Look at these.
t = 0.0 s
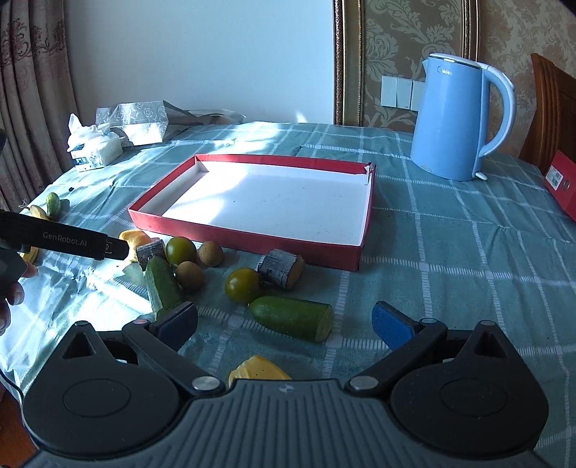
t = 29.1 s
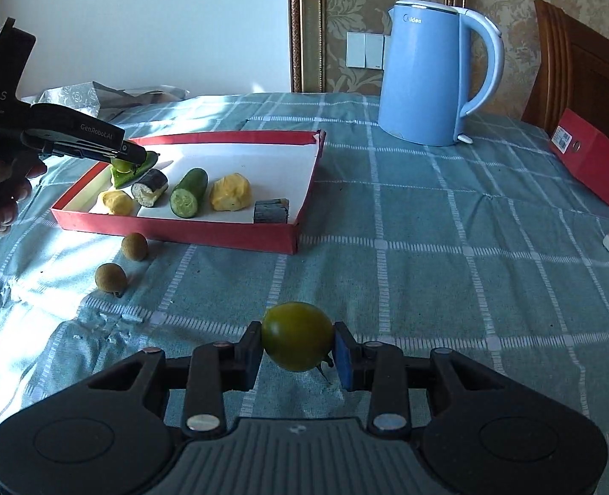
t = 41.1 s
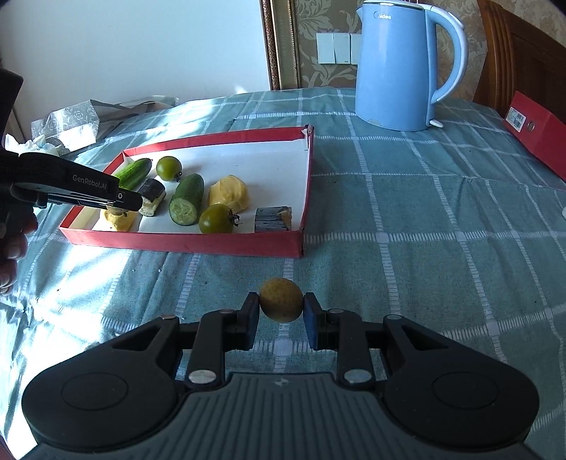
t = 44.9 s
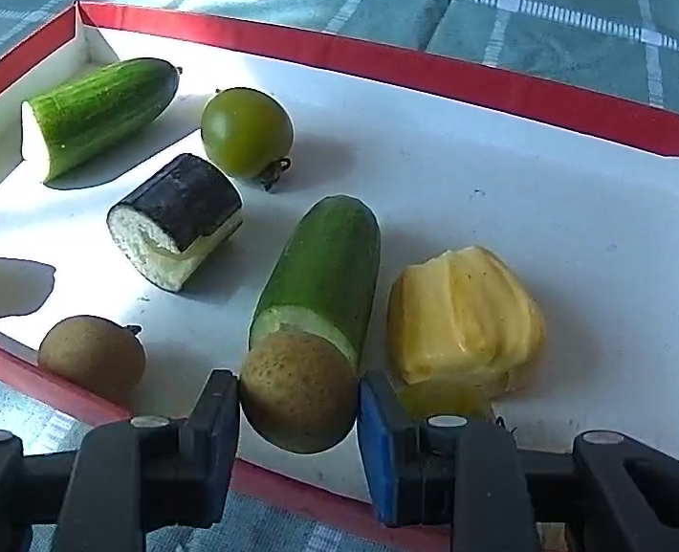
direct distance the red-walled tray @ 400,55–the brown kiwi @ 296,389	19.8 centimetres
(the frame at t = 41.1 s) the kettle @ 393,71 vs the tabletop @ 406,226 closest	the tabletop
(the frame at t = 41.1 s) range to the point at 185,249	24.5 centimetres
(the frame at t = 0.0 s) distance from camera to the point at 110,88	85.9 centimetres
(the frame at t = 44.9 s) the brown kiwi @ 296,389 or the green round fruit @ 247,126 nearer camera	the brown kiwi
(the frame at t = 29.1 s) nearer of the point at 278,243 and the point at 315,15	the point at 278,243
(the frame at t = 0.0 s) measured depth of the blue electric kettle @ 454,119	37.4 centimetres
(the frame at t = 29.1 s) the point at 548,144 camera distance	51.5 centimetres
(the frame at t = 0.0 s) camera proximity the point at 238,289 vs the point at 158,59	the point at 238,289
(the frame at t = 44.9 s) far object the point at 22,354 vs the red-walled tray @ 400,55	the red-walled tray @ 400,55
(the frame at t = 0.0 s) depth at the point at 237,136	61.7 centimetres
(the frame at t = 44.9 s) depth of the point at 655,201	27.5 centimetres
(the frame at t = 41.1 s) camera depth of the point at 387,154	34.3 centimetres
